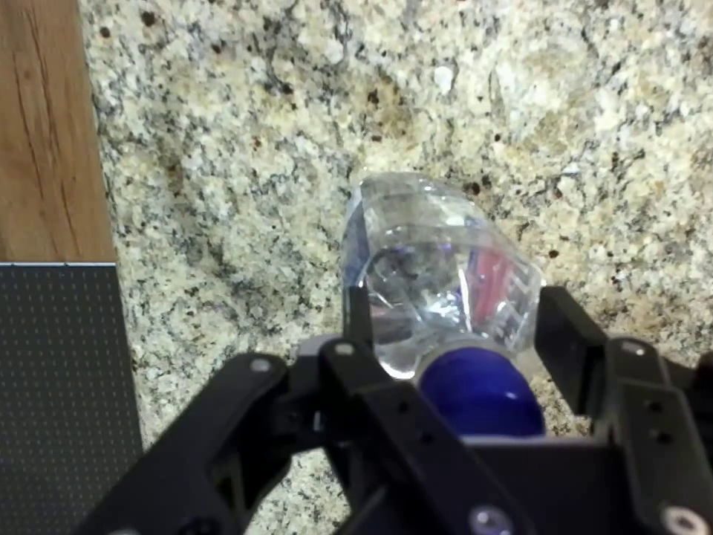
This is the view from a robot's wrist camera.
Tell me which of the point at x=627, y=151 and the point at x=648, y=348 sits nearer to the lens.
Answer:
The point at x=648, y=348.
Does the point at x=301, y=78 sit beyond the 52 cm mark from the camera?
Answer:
No.
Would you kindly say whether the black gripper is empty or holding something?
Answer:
The gripper is holding something between its jaws.
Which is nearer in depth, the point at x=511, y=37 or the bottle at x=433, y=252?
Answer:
The bottle at x=433, y=252.
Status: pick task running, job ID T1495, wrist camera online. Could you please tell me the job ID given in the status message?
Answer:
The job ID is T1495.
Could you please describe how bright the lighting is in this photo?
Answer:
Fairly bright and even
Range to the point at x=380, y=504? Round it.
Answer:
Around 8 cm.
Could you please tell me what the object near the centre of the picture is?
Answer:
It is a clear plastic bottle with a blue cap.
